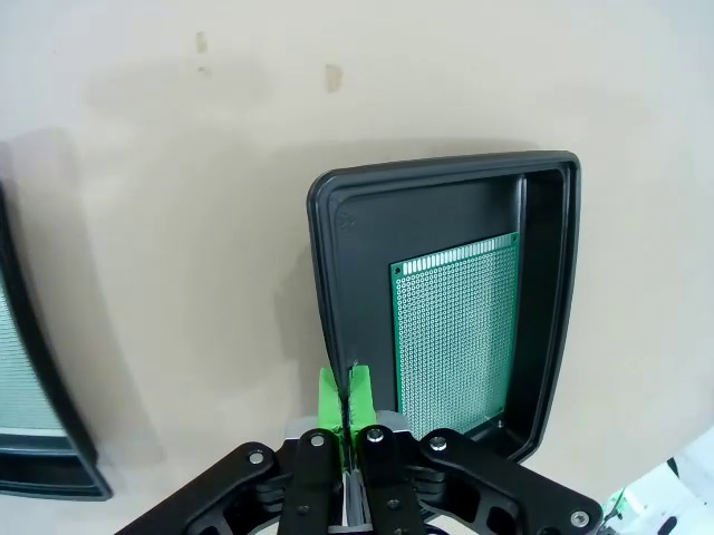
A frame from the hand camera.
Query: Check if the spot at (x=488, y=293) is closer to camera than the spot at (x=304, y=55).
[A] No [B] Yes
Result: A
Query: How much is the distance from the spot at (x=158, y=27) to the spot at (x=357, y=106)?
[A] 92 mm [B] 41 mm [C] 62 mm
Result: A
Query: Say which is more distant from the camera: the spot at (x=466, y=378) or the spot at (x=357, y=106).
[A] the spot at (x=357, y=106) [B] the spot at (x=466, y=378)
Result: B
Query: State how much farther from the camera the spot at (x=63, y=434) is than the spot at (x=158, y=27).
[A] 80 mm [B] 46 mm
Result: B
Query: Distance of the spot at (x=167, y=139) relative to the spot at (x=304, y=55)?
[A] 132 mm [B] 66 mm
Result: B
Query: Please verify whether the lens is less than 70 mm from the spot at (x=167, y=139).
[A] No [B] Yes
Result: A
